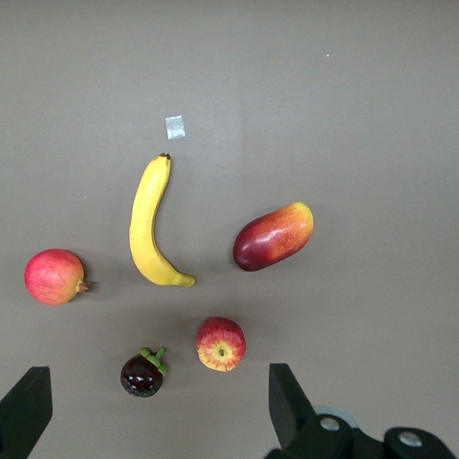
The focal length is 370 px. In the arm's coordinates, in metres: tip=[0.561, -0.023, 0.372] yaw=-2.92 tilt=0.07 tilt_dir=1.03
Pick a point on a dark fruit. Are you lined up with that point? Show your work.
Dark fruit: pixel (141, 374)
Spot straight below the gripper: (191, 240)
Error right in the image ≈ -0.071 m
Error up in the image ≈ -0.180 m
Image right, in the arm's axes = (cos(yaw), sin(yaw)) = (cos(-2.92), sin(-2.92)) = (-0.976, -0.220)
Image up, in the arm's axes = (-sin(yaw), cos(yaw)) = (0.220, -0.976)
Move = error right × image right + error up × image up = -0.071 × (-0.976, -0.220) + (-0.180) × (0.220, -0.976) = (0.030, 0.191) m
New position = tip + move = (0.561, -0.023) + (0.030, 0.191) = (0.591, 0.168) m
Distance to move = √(0.030² + 0.191²) = 0.193 m
Lined up (within 0.02 m)? 0.193 ≥ 0.02, so no
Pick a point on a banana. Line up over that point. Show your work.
Banana: pixel (151, 224)
Spot straight below the gripper: (191, 240)
Error right in the image ≈ -0.053 m
Error up in the image ≈ 0.028 m
Image right, in the arm's axes = (cos(yaw), sin(yaw)) = (cos(-2.92), sin(-2.92)) = (-0.976, -0.220)
Image up, in the arm's axes = (-sin(yaw), cos(yaw)) = (0.220, -0.976)
Move = error right × image right + error up × image up = -0.053 × (-0.976, -0.220) + 0.028 × (0.220, -0.976) = (0.058, -0.016) m
New position = tip + move = (0.561, -0.023) + (0.058, -0.016) = (0.619, -0.039) m
Distance to move = √(0.058² + (-0.016)²) = 0.060 m
Already lined up (within 0.02 m)? 0.060 ≥ 0.02, so no
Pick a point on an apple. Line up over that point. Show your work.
Apple: pixel (221, 342)
Spot straight below the gripper: (191, 240)
Error right in the image ≈ 0.040 m
Error up in the image ≈ -0.131 m
Image right, in the arm's axes = (cos(yaw), sin(yaw)) = (cos(-2.92), sin(-2.92)) = (-0.976, -0.220)
Image up, in the arm's axes = (-sin(yaw), cos(yaw)) = (0.220, -0.976)
Move = error right × image right + error up × image up = 0.040 × (-0.976, -0.220) + (-0.131) × (0.220, -0.976) = (-0.068, 0.119) m
New position = tip + move = (0.561, -0.023) + (-0.068, 0.119) = (0.493, 0.096) m
Distance to move = √((-0.068)² + 0.119²) = 0.137 m
Already lined up (within 0.02 m)? 0.137 ≥ 0.02, so no
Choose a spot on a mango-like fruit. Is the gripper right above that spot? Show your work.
Mango-like fruit: pixel (272, 236)
Spot straight below the gripper: (191, 240)
Error right in the image ≈ 0.106 m
Error up in the image ≈ 0.012 m
Image right, in the arm's axes = (cos(yaw), sin(yaw)) = (cos(-2.92), sin(-2.92)) = (-0.976, -0.220)
Image up, in the arm's axes = (-sin(yaw), cos(yaw)) = (0.220, -0.976)
Move = error right × image right + error up × image up = 0.106 × (-0.976, -0.220) + 0.012 × (0.220, -0.976) = (-0.101, -0.035) m
New position = tip + move = (0.561, -0.023) + (-0.101, -0.035) = (0.460, -0.058) m
Distance to move = √((-0.101)² + (-0.035)²) = 0.107 m
Lined up (within 0.02 m)? 0.107 ≥ 0.02, so no
